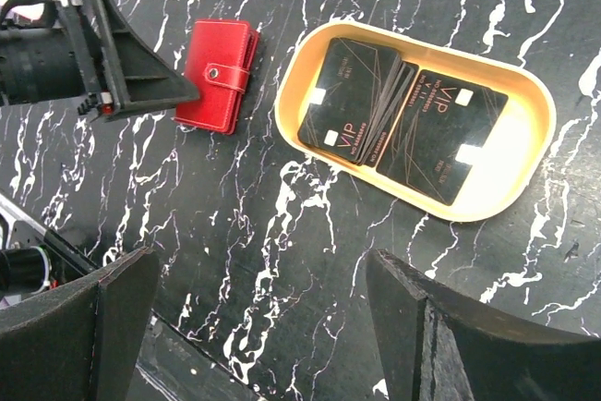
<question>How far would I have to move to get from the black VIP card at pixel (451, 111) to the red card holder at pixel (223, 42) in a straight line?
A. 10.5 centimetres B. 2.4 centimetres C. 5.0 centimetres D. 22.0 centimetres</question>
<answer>D</answer>
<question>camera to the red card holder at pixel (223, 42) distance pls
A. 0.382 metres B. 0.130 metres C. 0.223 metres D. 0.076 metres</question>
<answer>A</answer>
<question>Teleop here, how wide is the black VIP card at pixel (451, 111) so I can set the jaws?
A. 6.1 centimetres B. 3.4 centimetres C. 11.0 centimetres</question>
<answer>A</answer>
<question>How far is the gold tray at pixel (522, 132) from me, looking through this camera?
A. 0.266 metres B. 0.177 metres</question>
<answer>A</answer>
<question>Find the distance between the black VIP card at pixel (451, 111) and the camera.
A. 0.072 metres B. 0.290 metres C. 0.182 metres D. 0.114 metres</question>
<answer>B</answer>
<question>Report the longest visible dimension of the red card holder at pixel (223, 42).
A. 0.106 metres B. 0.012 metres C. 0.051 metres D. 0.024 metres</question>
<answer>A</answer>
